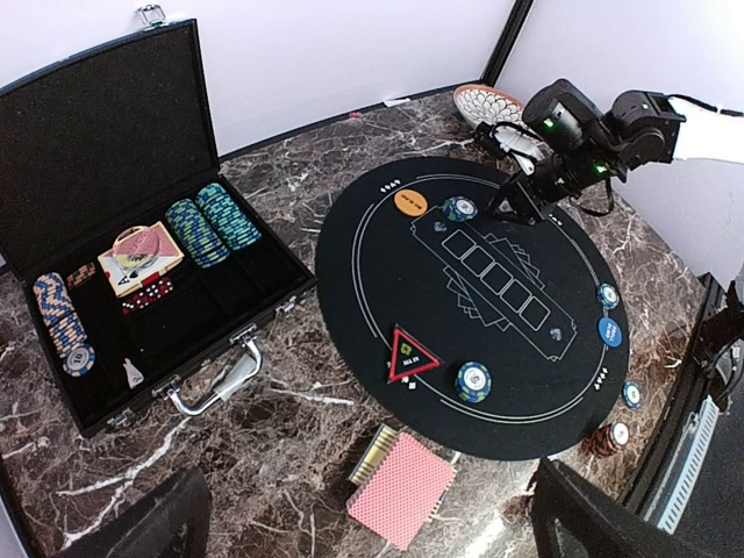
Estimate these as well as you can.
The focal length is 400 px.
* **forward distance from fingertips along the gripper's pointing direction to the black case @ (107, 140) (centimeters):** 32.4
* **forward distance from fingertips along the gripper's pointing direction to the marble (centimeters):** 19.6
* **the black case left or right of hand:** left
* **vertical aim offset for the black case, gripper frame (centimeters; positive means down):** -8.2
